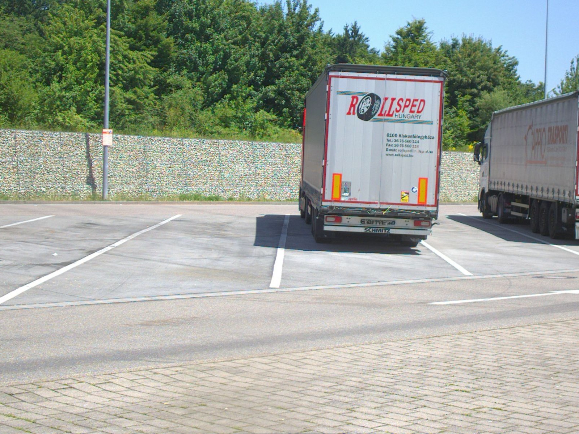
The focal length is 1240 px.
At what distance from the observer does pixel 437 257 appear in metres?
26.1

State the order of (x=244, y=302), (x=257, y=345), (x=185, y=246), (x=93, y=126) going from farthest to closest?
(x=93, y=126) > (x=185, y=246) > (x=244, y=302) > (x=257, y=345)

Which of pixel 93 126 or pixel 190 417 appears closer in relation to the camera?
pixel 190 417

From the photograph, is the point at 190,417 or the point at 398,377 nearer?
the point at 190,417

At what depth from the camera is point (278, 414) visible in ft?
24.9

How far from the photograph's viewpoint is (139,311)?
15.2 metres

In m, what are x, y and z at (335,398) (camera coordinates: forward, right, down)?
(8.22, 0.30, 1.20)

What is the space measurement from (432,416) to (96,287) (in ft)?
35.4

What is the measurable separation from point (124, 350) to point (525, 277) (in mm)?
12573

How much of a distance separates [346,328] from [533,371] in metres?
3.74

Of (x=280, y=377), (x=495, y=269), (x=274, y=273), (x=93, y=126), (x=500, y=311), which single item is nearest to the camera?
(x=280, y=377)

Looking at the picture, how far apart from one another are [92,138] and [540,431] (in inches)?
1666

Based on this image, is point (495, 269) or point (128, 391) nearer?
point (128, 391)

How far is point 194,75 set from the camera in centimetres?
5606

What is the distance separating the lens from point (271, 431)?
7.12 metres

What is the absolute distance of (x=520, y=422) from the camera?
25.2ft

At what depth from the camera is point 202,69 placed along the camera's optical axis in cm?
5656

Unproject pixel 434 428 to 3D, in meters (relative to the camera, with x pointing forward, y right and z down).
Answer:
(7.35, 0.86, 1.25)

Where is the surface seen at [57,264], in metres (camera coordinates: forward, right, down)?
(21.21, -3.96, 0.81)

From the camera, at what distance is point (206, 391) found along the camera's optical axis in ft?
27.6

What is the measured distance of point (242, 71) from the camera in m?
57.4

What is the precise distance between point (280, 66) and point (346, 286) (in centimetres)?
4128

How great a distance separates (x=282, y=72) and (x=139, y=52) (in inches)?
341
